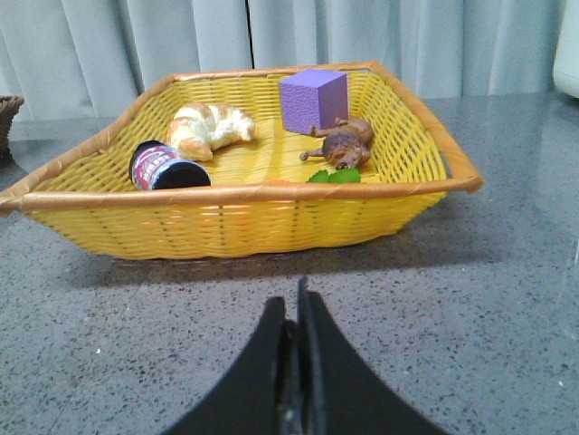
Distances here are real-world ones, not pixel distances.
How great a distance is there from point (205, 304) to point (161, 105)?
33.5 cm

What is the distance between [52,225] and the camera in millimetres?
276

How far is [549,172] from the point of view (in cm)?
41.7

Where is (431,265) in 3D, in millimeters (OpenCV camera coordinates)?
(94, 38, 290)

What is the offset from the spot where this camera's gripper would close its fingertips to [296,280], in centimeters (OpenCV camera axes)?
(0.3, 1.5, 16.8)

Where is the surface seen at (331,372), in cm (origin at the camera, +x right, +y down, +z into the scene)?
(0.8, 2.8, 7.7)

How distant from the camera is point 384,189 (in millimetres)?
252

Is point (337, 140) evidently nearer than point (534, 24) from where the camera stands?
Yes

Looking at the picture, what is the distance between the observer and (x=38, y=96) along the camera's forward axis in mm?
765

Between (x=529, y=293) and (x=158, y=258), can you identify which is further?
(x=158, y=258)

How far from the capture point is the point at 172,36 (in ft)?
2.356

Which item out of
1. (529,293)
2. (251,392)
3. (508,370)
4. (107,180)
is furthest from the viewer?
(107,180)

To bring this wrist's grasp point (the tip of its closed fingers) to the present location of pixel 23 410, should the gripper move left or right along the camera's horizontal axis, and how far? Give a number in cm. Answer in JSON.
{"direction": "left", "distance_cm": 12.5}

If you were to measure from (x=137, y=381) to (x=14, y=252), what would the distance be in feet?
0.644

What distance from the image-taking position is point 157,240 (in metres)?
0.284

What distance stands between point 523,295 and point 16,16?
79.7cm

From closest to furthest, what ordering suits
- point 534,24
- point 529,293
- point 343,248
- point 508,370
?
point 508,370, point 529,293, point 343,248, point 534,24

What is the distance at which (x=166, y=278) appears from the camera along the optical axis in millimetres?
298

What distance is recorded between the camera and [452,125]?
58.3 centimetres

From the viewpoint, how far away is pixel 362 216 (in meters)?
0.273

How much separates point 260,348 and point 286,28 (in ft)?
2.269

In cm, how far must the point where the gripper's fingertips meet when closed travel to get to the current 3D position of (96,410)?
13.9

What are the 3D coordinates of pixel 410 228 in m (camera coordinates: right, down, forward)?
(0.093, 0.016, 0.336)

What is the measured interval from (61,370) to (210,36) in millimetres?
593

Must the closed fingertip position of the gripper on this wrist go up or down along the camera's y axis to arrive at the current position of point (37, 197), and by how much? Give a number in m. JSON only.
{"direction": "up", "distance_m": 0.038}

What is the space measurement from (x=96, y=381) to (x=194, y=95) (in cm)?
43.4

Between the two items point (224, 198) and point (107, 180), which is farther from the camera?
point (107, 180)
